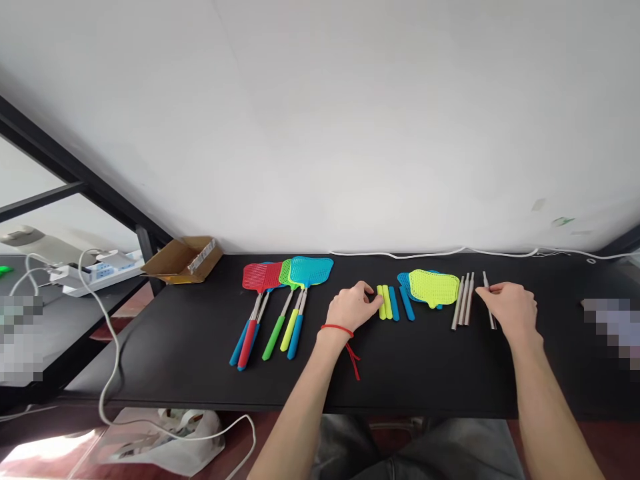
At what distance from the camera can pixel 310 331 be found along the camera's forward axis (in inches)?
16.08

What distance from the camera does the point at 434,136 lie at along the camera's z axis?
0.357 metres

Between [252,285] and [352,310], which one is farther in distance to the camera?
[252,285]

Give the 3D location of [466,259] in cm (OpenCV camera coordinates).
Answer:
(39.0, 6.8, 50.6)

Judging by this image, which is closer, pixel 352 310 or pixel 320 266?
pixel 352 310

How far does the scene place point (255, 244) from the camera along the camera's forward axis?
614mm

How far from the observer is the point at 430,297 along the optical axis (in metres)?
0.401

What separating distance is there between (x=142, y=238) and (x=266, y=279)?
1.066ft

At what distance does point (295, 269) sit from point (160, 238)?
355 mm

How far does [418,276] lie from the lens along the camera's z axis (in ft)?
1.518

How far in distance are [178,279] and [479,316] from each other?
0.686 meters

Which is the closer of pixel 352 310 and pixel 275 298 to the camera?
pixel 352 310

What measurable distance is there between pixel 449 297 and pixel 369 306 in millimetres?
178

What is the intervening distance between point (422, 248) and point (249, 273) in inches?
17.54

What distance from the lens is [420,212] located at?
44.2cm

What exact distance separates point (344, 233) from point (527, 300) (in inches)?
15.62

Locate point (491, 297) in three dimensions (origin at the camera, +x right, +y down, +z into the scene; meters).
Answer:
(0.321, 0.144, 0.347)

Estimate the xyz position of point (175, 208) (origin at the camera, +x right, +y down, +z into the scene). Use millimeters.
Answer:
(-325, -94, 560)

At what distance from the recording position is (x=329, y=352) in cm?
31.7

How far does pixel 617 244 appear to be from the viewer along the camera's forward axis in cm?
41.5

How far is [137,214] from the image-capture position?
564mm
